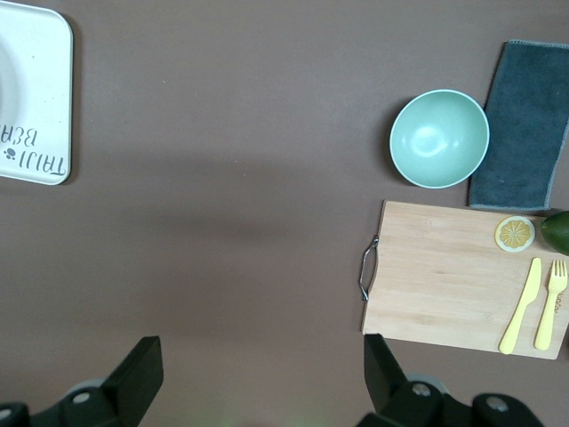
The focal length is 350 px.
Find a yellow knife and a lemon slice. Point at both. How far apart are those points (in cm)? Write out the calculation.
Yellow knife: pixel (530, 291), depth: about 54.9 cm
Lemon slice: pixel (514, 235), depth: about 52.9 cm
Offset across the image: about 10.0 cm
Depth offset = 54.9 - 52.9 = 2.0 cm
Total distance = sqrt(offset across the image^2 + depth offset^2) = sqrt(10.0^2 + 2.0^2) = 10.2 cm
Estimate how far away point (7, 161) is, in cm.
57.0
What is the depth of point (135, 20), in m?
0.510
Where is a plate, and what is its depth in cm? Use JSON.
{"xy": [36, 36], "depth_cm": 52.3}
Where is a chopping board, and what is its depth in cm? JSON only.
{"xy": [445, 288], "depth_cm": 55.9}
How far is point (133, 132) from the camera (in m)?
0.548
